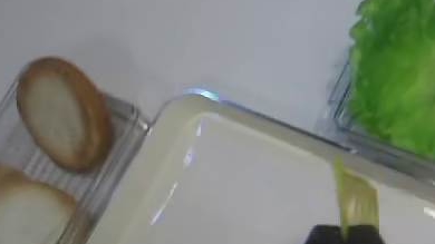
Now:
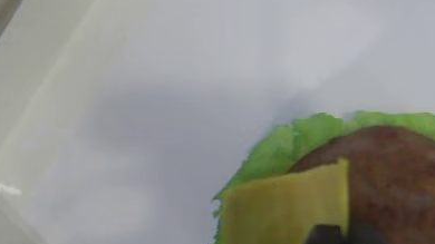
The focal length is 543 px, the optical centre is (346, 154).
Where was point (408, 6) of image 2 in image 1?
[288, 214]
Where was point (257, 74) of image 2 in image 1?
out of view
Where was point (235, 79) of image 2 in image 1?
out of view
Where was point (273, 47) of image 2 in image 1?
out of view
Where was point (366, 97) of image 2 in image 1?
out of view
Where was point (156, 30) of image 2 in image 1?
out of view
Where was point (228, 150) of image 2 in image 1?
out of view
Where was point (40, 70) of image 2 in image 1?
out of view
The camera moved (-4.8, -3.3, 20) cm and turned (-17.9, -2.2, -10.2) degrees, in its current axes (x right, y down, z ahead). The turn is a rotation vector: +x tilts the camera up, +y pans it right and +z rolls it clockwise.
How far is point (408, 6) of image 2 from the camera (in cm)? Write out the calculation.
Match in image 1: (288, 214)
Lens distortion: small
With the camera's turn undone = (288, 214) rotated by (17.9, 2.2, 10.2) degrees = (314, 34)
Disparity in x = 314 - 408 = -94 px
Pixels from centre = 314 - 346 = -32 px
Depth = (focal length * move right - pixels from centre * move ahead) / disparity = (543 * (-4.8) - (-32) * 20) / (-94) = (-2606.4 - (-640)) / (-94) = -1966.4 / (-94) = 20.9 cm
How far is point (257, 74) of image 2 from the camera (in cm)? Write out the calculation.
Match in image 1: out of view, so can't triangulate
Depth ≈ 22.6 cm
